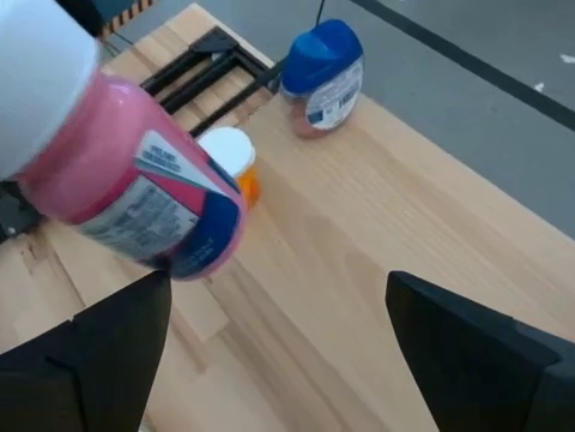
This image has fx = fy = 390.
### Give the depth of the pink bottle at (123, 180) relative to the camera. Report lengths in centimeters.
8 cm

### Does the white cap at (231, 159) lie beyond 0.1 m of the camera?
yes

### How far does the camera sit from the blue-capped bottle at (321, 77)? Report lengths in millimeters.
301 mm

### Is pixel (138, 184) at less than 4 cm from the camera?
no

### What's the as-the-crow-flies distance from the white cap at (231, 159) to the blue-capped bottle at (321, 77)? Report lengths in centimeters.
9 cm

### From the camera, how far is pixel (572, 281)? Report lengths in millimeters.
298 mm

